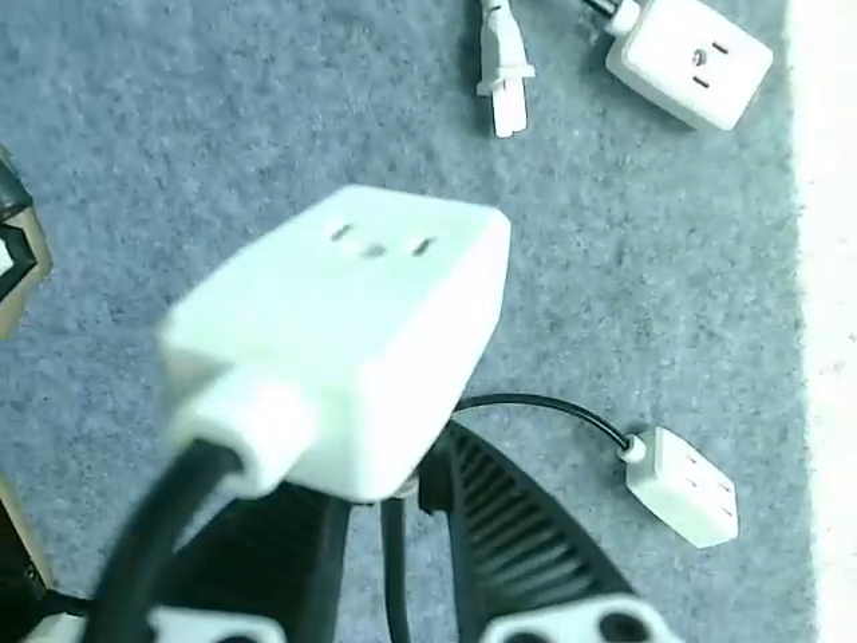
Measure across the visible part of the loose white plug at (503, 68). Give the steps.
True size ≈ 1.9 cm
Edge pixels: (480, 67), (533, 70)
Size in the image = sqrt((533 - 480)^2 + (70 - 67)^2) = 53 px
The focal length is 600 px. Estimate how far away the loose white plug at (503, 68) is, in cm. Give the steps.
Distance from the camera = focal length * true size / size in the image = 600 * 1.9 / 53 = 21.5 cm
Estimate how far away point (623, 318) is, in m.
0.25
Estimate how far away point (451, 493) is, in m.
0.11
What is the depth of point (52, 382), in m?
0.23
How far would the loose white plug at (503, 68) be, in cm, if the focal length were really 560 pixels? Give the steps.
Distance from the camera = focal length * true size / size in the image = 560 * 1.9 / 53 = 20.1 cm
